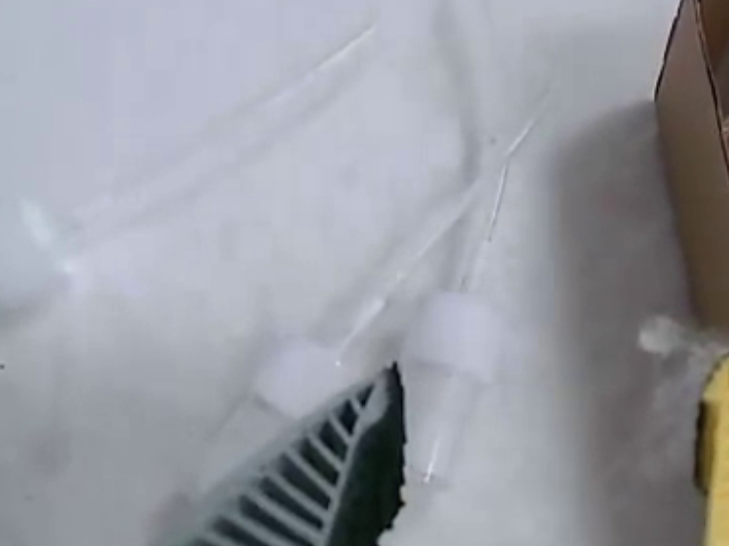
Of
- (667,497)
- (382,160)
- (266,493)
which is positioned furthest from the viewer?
(382,160)

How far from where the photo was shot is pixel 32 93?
250mm

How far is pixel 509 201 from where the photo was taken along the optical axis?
0.224 meters

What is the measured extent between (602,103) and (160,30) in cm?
12.5

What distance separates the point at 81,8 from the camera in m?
0.261

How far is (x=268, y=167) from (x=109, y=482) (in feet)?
0.278

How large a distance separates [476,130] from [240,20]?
0.249 feet

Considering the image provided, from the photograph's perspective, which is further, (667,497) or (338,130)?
(338,130)

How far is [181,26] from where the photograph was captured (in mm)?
255

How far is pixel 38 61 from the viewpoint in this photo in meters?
0.254

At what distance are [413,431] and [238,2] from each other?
0.444 feet

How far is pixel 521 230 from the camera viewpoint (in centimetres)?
22.1

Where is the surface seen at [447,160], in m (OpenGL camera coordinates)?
(0.022, 0.030, -0.231)

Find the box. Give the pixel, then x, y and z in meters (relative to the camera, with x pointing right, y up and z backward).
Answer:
(696, 148), at (0.076, 0.029, -0.197)

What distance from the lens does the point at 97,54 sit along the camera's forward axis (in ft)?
0.832

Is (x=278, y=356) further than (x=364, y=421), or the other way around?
(x=278, y=356)

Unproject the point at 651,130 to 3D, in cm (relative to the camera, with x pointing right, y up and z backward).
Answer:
(7.6, 3.8, -22.8)

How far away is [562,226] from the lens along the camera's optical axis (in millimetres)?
220
